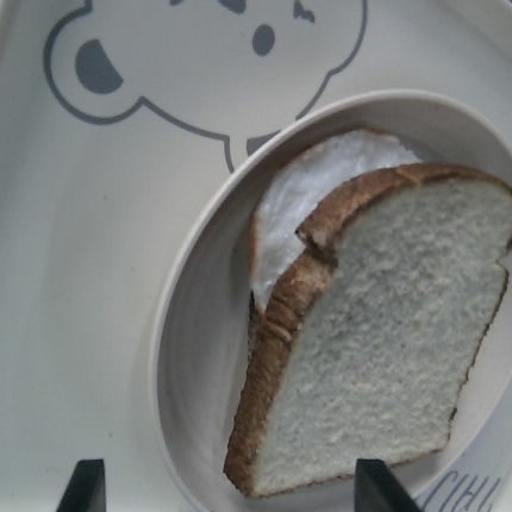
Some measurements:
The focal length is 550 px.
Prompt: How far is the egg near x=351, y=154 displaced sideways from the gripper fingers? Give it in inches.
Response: 2.0 to the right

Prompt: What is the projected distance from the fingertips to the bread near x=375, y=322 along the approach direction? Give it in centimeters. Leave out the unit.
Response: 5.2

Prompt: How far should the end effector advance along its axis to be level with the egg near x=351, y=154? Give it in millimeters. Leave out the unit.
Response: 60

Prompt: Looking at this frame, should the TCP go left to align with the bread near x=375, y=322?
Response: No.

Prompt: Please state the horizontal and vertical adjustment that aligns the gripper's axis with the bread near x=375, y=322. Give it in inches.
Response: 2.3 to the right / 1.5 up

